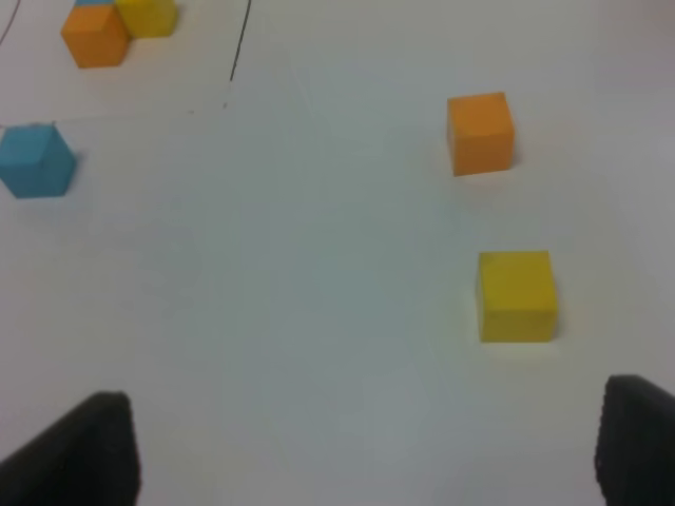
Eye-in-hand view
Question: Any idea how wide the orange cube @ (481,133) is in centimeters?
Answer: 4.1 cm.

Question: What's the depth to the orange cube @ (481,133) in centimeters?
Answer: 41.9 cm.

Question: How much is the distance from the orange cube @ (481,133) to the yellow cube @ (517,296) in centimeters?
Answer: 12.7 cm.

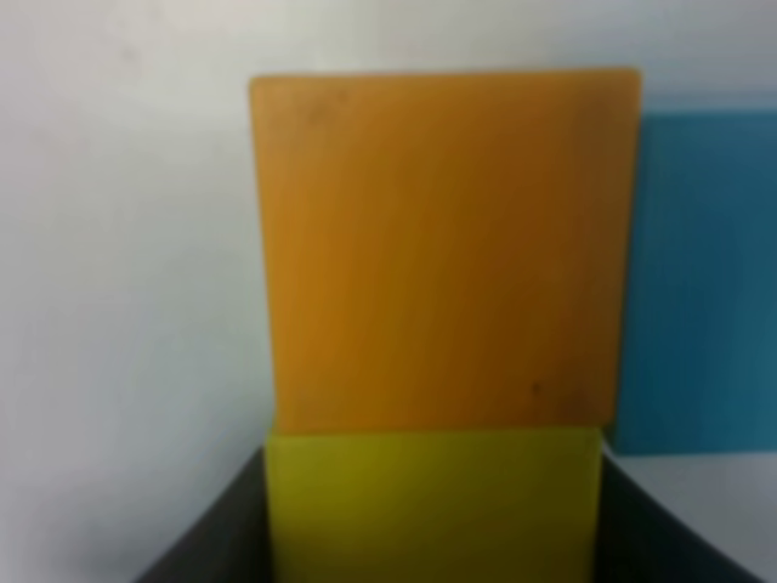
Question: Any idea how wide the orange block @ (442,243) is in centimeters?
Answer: 4.7 cm.

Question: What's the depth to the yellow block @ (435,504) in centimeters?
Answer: 10.9 cm.

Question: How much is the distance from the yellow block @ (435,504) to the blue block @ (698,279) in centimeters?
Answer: 4.9 cm.

